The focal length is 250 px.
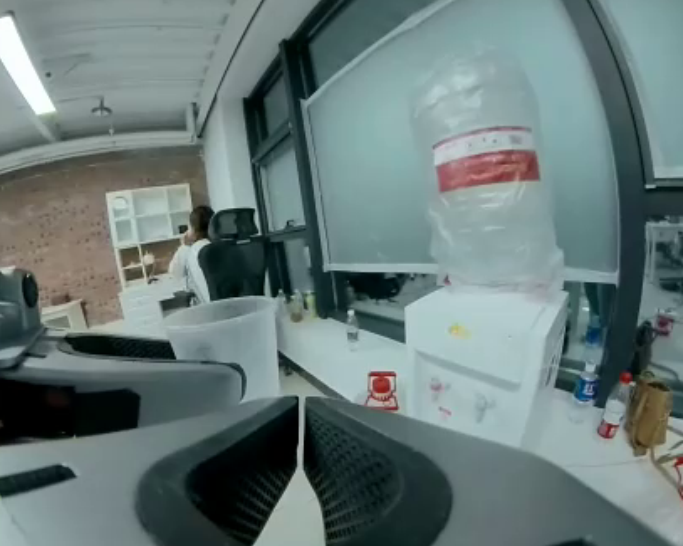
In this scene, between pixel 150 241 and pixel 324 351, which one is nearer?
pixel 324 351

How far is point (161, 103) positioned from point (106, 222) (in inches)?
60.74

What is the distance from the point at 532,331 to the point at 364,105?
4.508 ft

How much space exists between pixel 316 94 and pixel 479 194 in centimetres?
159.5

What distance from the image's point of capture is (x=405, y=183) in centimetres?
122.1

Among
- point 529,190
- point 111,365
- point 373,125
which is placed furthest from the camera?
point 373,125

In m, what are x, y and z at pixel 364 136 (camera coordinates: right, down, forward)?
(0.143, -0.759, 1.337)

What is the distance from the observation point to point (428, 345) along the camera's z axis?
1.753 feet

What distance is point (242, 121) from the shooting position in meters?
2.241

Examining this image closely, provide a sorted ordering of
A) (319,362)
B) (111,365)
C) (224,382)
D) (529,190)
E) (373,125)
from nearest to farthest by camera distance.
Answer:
(111,365) < (224,382) < (529,190) < (373,125) < (319,362)

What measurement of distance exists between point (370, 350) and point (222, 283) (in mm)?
925

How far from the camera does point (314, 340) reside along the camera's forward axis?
155.1 cm

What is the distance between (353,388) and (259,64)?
8.438 ft

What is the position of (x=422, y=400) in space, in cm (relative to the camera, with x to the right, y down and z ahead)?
(21.0, 32.0, 59.7)

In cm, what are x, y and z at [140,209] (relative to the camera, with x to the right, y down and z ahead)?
(-227.4, -75.7, 233.4)

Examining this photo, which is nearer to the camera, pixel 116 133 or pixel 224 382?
pixel 224 382

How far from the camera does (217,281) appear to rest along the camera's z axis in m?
1.356

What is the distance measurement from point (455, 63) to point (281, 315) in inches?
75.61

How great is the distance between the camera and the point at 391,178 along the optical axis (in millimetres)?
1275

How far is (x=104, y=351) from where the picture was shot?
0.333 ft

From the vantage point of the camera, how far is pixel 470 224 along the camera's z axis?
449mm

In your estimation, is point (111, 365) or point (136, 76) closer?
point (111, 365)

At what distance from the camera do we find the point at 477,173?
1.367 ft
